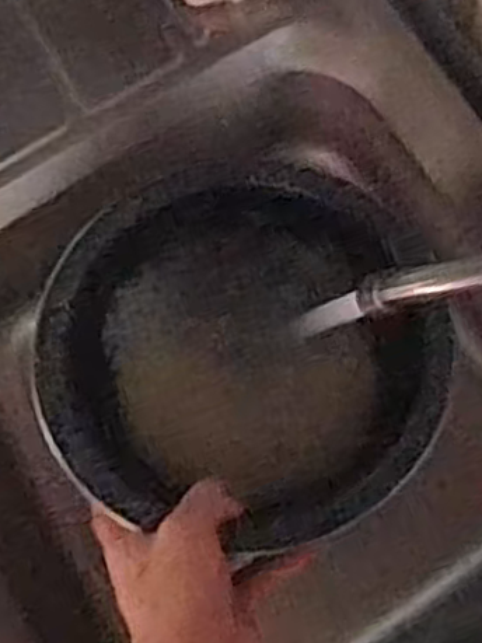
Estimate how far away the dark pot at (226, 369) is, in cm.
61.8
